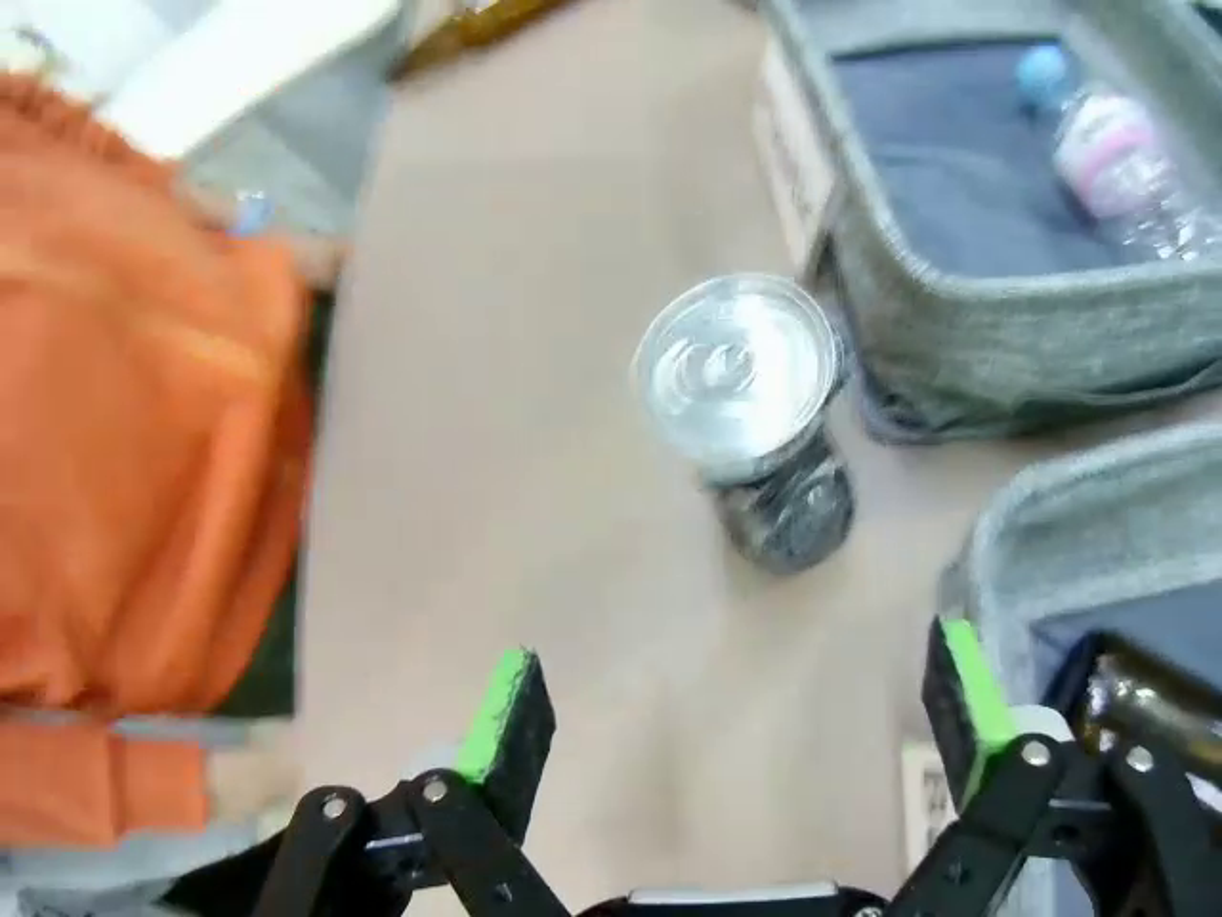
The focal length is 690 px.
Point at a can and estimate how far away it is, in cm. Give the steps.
Location: (739, 362)
Edge pixels: (693, 467), (842, 364)
Size in the image = sqrt((842 - 693)^2 + (467 - 364)^2) = 181 px
Actual size: about 4.8 cm
Distance = focal length * actual size / size in the image = 690 * 4.8 / 181 = 18.3 cm
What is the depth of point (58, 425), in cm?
27.8
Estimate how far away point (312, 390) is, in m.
0.432
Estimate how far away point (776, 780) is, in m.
0.254
